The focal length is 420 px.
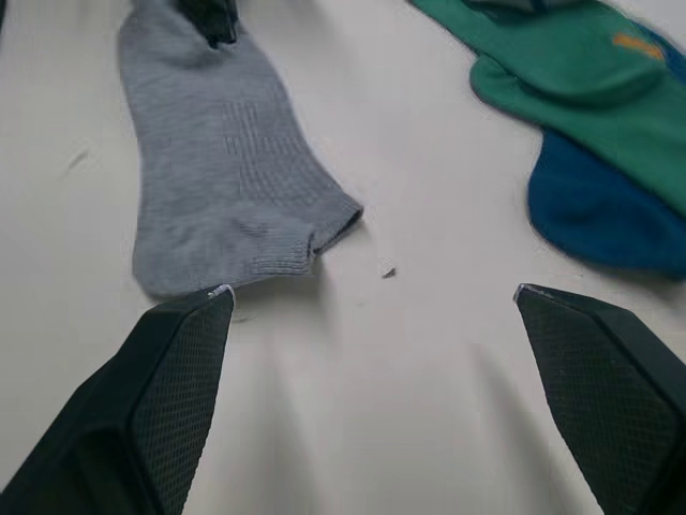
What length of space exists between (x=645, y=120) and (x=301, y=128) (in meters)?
0.194

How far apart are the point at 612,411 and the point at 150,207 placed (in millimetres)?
178

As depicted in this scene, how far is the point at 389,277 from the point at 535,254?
7.1 cm

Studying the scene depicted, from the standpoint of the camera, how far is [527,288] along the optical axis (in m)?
0.099

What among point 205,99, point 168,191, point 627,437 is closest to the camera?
point 627,437

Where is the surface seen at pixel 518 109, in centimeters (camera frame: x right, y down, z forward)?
(10.4, -8.7, 24.6)

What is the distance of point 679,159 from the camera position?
0.221 m

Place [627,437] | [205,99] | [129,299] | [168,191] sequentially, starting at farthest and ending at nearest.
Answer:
[205,99] → [168,191] → [129,299] → [627,437]

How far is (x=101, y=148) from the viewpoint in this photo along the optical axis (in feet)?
0.663

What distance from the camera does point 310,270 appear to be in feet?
0.528

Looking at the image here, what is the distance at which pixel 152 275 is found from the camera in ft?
0.531

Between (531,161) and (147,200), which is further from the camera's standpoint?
(531,161)

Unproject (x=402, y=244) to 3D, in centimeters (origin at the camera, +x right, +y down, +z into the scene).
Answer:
(2.6, -0.6, 18.3)

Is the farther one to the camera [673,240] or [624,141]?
[624,141]

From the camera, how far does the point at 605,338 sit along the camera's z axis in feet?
0.228

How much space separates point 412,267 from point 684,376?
4.66 inches

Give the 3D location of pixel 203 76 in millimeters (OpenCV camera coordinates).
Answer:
(-78, -101, 235)

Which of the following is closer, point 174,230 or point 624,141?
point 174,230

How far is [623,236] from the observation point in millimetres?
188

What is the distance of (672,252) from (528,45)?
161 millimetres

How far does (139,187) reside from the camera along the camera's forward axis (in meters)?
0.190

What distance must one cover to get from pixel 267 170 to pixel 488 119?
0.449 ft

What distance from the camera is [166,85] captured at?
23.1 cm
